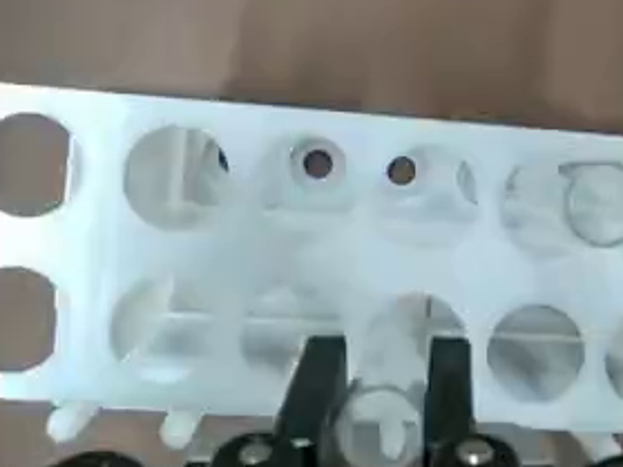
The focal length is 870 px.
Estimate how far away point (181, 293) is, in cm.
19.4
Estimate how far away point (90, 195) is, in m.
0.191
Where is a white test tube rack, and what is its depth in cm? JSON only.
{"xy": [490, 329], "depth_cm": 19.5}
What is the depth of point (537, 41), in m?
0.294
